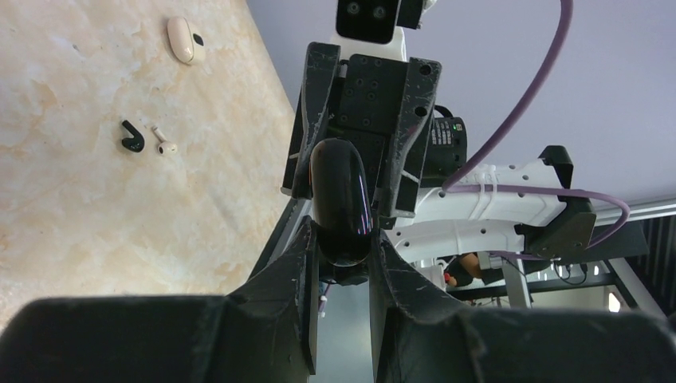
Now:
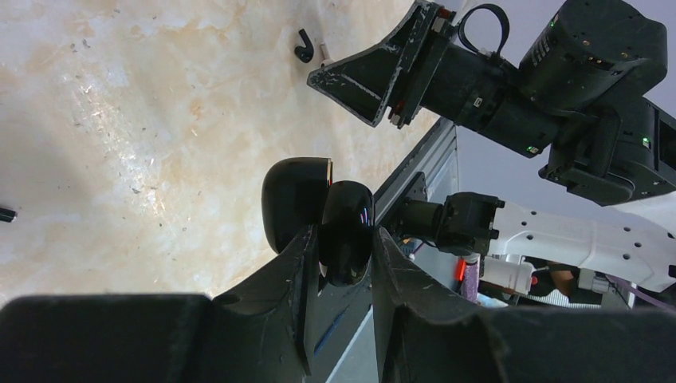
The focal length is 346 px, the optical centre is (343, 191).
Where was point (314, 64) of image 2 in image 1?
[150, 150]
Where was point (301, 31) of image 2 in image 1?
[125, 123]
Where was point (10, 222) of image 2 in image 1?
out of view
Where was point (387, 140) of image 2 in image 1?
[259, 197]
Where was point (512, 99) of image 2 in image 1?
moved
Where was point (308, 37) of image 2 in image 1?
[135, 127]
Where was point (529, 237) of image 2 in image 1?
[406, 244]
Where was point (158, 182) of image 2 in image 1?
out of view
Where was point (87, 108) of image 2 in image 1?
out of view
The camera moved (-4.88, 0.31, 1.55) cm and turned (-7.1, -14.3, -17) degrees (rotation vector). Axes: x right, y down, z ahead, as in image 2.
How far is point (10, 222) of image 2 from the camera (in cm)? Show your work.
Same point in image 1: out of view, so can't triangulate
Estimated depth ≈ 17.1 cm
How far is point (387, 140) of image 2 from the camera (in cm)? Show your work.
Same point in image 1: (259, 197)
Lens distortion: small
With the camera's turn undone = (259, 197) rotated by (7.1, 14.3, 17) degrees = (354, 143)
Disparity in x = 354 - 387 = -33 px
Pixels from centre = 354 - 343 = 11 px
Depth = (focal length × move right - pixels from centre × move ahead) / disparity = (346 × (-4.88) - 11 × 1.55) / (-33) = (-1688.48 - 17.05) / (-33) = -1705.53 / (-33) = 51.7 cm
